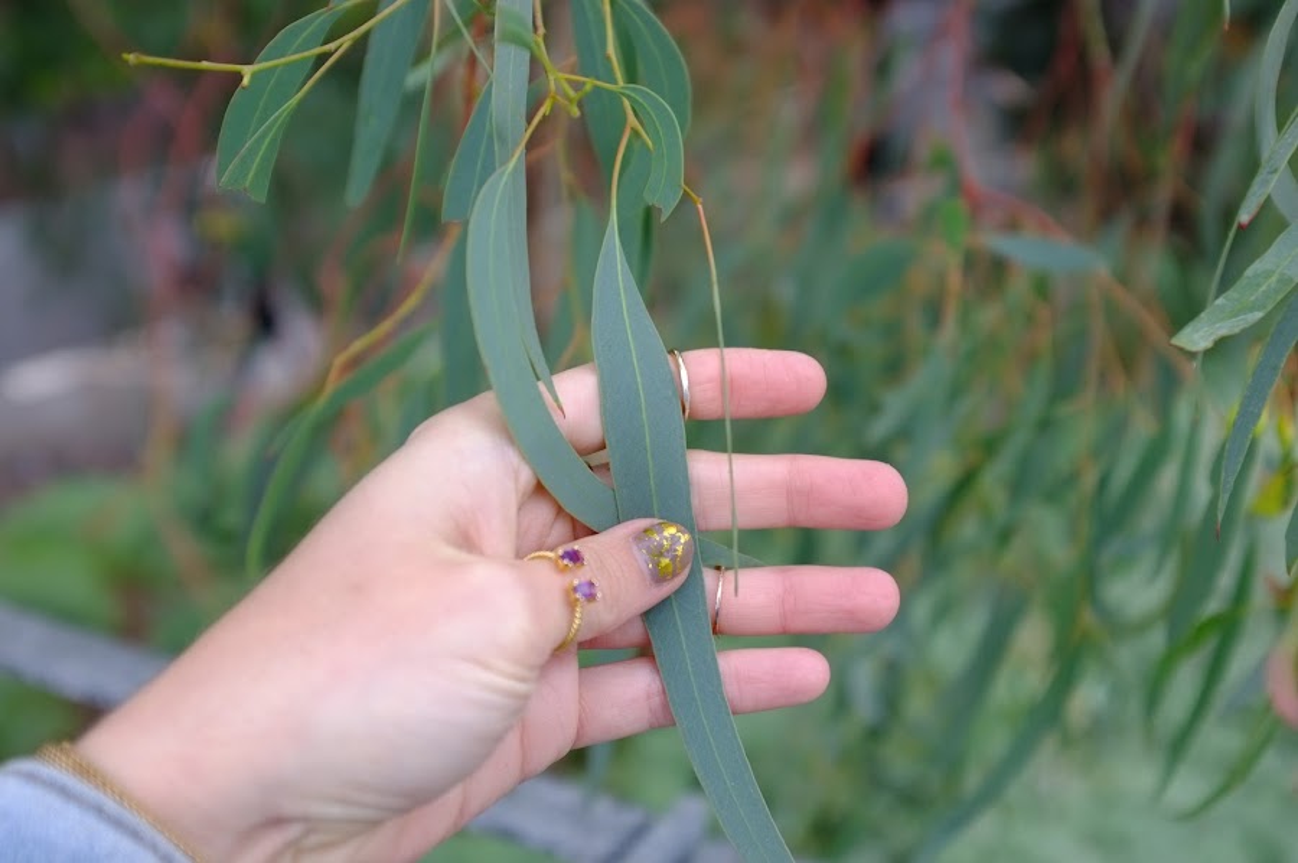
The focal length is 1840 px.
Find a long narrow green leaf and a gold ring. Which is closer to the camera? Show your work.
Long narrow green leaf: at (511, 352), depth ~ 42.0 cm
Gold ring: at (574, 586), depth ~ 46.9 cm
Compare the depths: 42.0 < 46.9
Answer: long narrow green leaf
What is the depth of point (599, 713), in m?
0.552
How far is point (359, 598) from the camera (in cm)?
45.9
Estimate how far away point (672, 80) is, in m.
0.481
